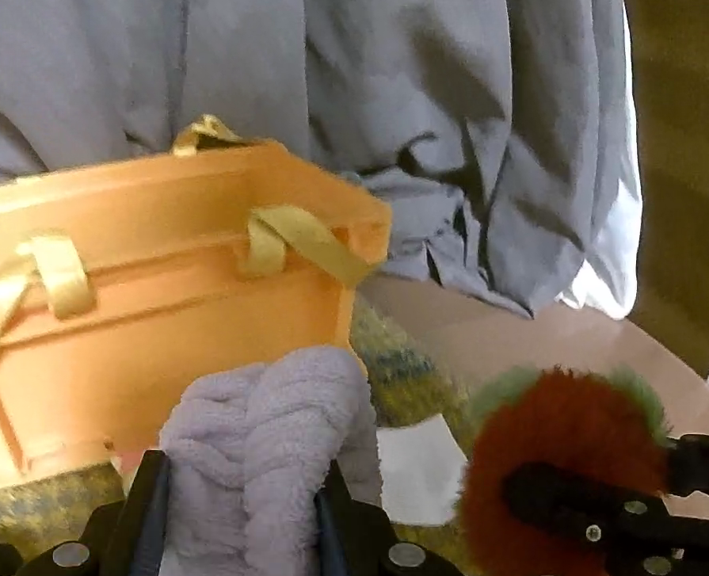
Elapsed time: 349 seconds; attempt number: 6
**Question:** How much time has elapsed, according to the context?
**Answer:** The elapsed time is 349 seconds.

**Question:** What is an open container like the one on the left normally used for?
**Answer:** It is normally used for storing or carrying things.

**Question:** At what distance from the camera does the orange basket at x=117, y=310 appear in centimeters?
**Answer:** ~21.7 cm

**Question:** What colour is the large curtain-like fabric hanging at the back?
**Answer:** The hanging fabric is grey.

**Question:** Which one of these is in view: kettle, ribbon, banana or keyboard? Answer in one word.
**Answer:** Ribbon

